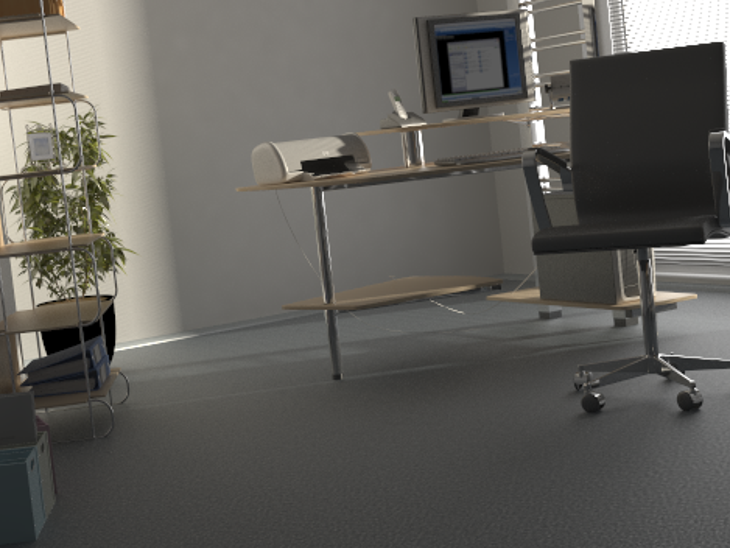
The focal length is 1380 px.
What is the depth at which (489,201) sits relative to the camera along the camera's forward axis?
7569mm

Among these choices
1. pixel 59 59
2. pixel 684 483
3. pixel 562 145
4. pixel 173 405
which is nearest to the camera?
pixel 684 483

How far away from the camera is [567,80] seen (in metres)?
5.55

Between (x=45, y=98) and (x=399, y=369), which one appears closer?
(x=45, y=98)

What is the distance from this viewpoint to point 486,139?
7545mm

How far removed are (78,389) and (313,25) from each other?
9.76 ft

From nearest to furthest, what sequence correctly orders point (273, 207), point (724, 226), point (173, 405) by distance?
point (724, 226) < point (173, 405) < point (273, 207)

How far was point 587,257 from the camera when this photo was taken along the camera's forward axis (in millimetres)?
5378

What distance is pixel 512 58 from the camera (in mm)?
5570

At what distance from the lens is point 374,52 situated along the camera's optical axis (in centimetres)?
715

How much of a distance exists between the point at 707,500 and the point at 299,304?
89.4 inches

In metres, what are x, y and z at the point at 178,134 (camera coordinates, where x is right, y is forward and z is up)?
(-0.90, 6.57, 0.67)

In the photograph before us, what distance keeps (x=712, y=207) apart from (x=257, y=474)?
165cm

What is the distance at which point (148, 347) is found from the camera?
6396 millimetres

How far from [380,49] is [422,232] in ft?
3.25

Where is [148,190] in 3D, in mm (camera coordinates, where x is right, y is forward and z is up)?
(-1030, 6505, 396)

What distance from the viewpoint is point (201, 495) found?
3.60 meters

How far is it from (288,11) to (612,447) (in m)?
3.79

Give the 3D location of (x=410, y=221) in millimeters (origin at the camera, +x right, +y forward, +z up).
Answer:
(235, 7300, 276)

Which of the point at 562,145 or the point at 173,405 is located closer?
the point at 173,405

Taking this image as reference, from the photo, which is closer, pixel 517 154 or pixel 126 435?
pixel 126 435

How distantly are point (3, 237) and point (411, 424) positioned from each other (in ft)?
6.41

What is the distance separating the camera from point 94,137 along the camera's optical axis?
6.35 metres
